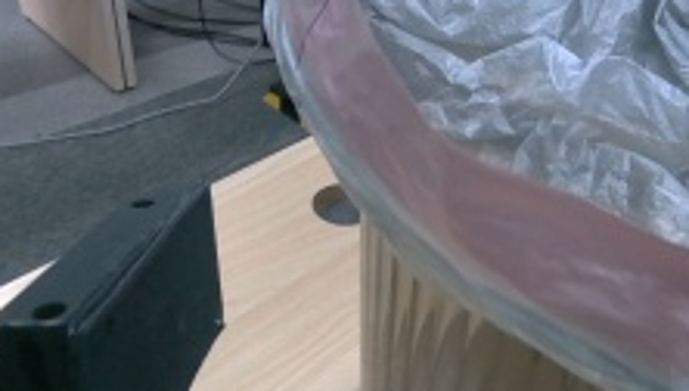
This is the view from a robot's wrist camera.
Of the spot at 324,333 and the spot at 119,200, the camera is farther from the spot at 119,200.
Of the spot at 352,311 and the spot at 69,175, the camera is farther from the spot at 69,175.
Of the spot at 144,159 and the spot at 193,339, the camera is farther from the spot at 144,159.
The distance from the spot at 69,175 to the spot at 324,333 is 1.26 m.
